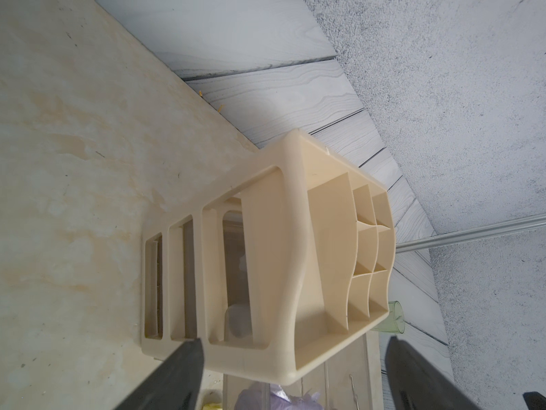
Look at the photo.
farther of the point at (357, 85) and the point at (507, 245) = point at (507, 245)
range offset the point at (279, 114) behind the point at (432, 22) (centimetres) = 17
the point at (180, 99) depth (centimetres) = 45
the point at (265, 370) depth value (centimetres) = 15
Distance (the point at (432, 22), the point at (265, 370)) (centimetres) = 49
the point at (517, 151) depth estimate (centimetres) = 50
